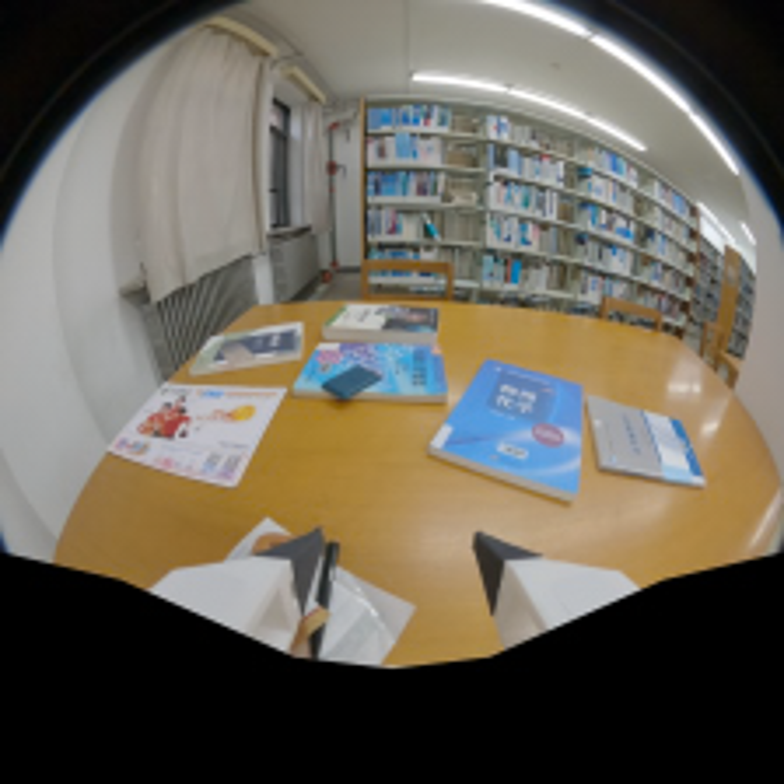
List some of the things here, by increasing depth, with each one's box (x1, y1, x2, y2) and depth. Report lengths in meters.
- blue book: [430, 360, 584, 500], 0.423 m
- blue book: [294, 343, 448, 402], 0.542 m
- wooden chair: [598, 298, 662, 332], 0.954 m
- wooden chair: [360, 259, 455, 301], 1.192 m
- metal radiator: [140, 256, 259, 378], 1.389 m
- blue book: [396, 133, 413, 161], 1.744 m
- white bookshelf: [360, 94, 700, 336], 1.947 m
- metal radiator: [270, 228, 318, 301], 3.061 m
- beige curtain: [301, 102, 329, 234], 3.299 m

